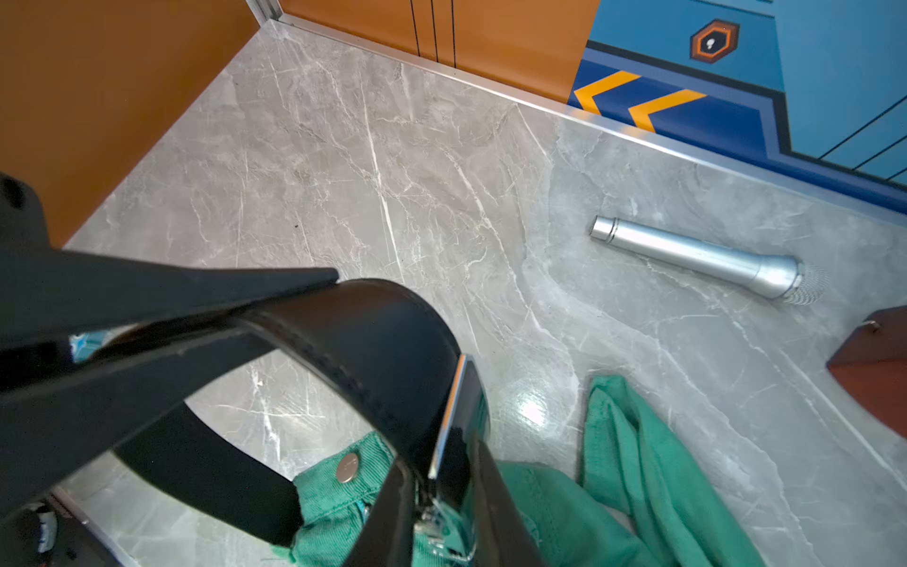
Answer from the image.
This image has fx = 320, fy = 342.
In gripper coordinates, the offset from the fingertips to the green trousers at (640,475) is 18.8 centimetres right, 20.9 centimetres down and 13.3 centimetres forward.
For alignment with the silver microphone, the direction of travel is right.
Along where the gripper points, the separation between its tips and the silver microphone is 24.5 centimetres.
